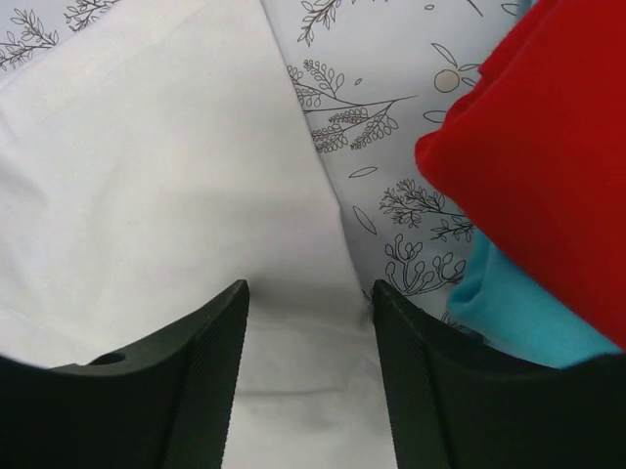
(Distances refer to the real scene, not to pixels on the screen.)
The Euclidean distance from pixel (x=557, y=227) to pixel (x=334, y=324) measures 9.9cm.
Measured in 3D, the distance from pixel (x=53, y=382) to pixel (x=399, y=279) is 12.7cm.
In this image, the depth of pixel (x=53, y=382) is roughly 4.3cm.
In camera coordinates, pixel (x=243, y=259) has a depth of 16.3cm.
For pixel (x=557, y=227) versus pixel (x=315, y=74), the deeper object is pixel (x=315, y=74).
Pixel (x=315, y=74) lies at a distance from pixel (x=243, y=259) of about 7.9cm.
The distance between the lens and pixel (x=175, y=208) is 16.4cm.
